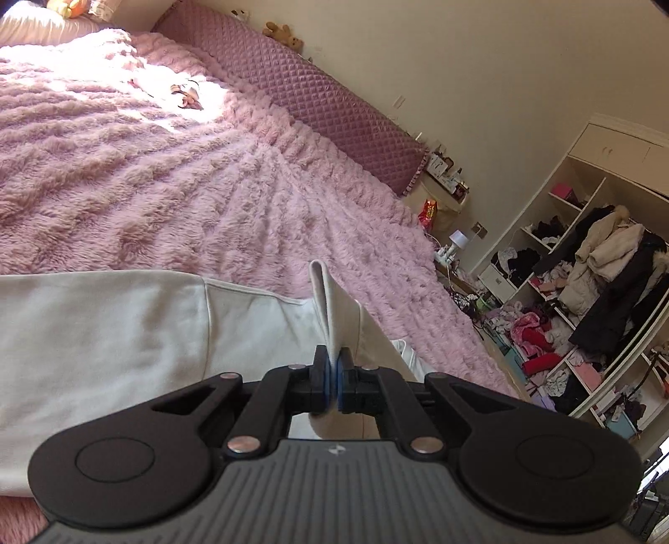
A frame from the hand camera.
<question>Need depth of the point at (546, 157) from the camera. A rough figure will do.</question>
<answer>The point at (546, 157) sits about 2.2 m away.</answer>
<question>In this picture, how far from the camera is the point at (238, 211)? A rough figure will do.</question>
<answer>Approximately 0.5 m.</answer>
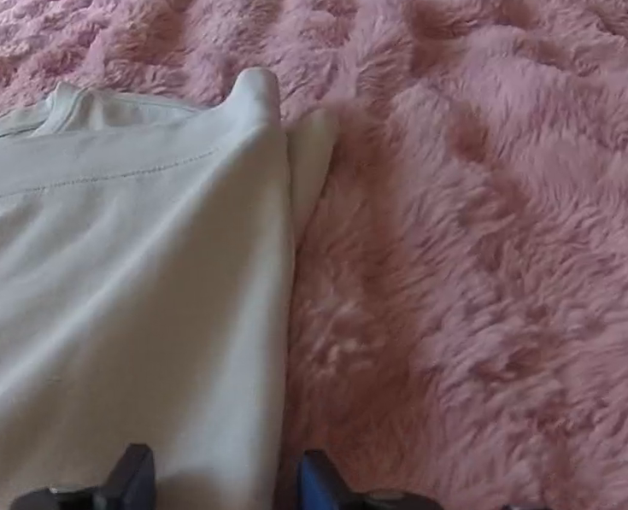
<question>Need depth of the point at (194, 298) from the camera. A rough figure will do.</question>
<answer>The point at (194, 298) sits about 0.2 m away.</answer>
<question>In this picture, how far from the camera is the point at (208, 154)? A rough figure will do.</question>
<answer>Approximately 0.3 m.</answer>
